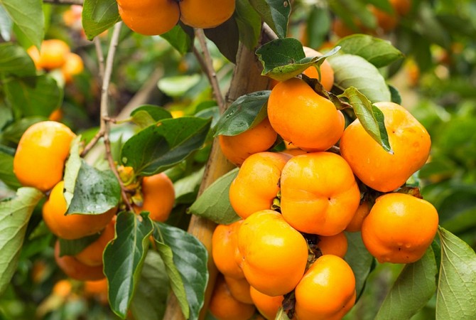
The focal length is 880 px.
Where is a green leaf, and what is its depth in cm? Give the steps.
Pixel: (164, 144)
Edge pixels: (122, 163), (210, 122)
Apparent span = sqrt((210 - 122)^2 + (163 - 122)^2) = 97 px
Physical span: about 9.2 cm
Depth = focal length * physical span / apparent span = 880 * 9.2 / 97 = 83.5 cm
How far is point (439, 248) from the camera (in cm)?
77.1
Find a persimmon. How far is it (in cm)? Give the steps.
Pixel: (382, 160)
Edge pixels: (352, 168), (425, 129)
Apparent span = sqrt((425 - 352)^2 + (168 - 129)^2) = 83 px
Physical span: about 6.6 cm
Depth = focal length * physical span / apparent span = 880 * 6.6 / 83 = 70.0 cm
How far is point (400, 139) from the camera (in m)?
0.696
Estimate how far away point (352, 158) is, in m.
0.701
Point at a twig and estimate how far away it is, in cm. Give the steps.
Pixel: (209, 68)
Edge pixels: (197, 28), (222, 111)
Apparent span = sqrt((222 - 197)^2 + (111 - 28)^2) = 87 px
Physical span: about 8.9 cm
Depth = focal length * physical span / apparent span = 880 * 8.9 / 87 = 90.0 cm
